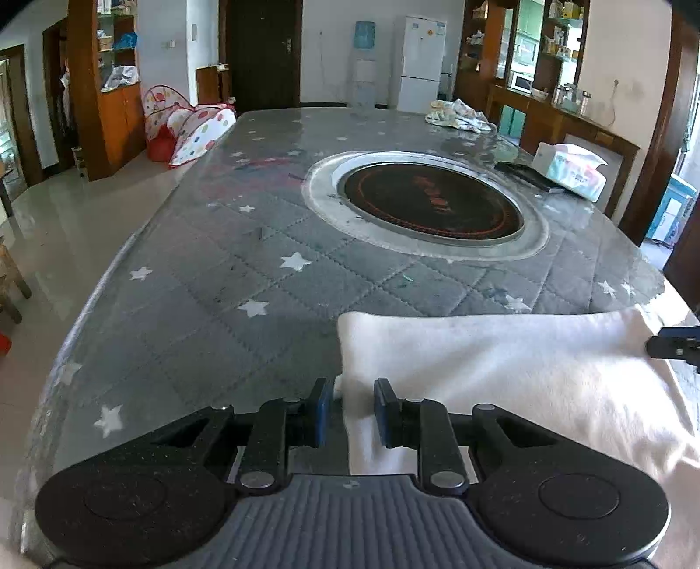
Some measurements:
Quick one: depth of the point at <113, 391> (cm)? Answer in a sentence. The image puts the point at <113, 391> at a depth of 15.9 centimeters.
Quick one: depth of the white folded cloth garment near <503, 372> (cm)? Answer in a sentence. The image puts the white folded cloth garment near <503, 372> at a depth of 18.0 centimeters.
Quick one: depth of the grey star-quilted tabletop near <218, 285> (cm)? Answer in a sentence. The image puts the grey star-quilted tabletop near <218, 285> at a depth of 23.4 centimeters.
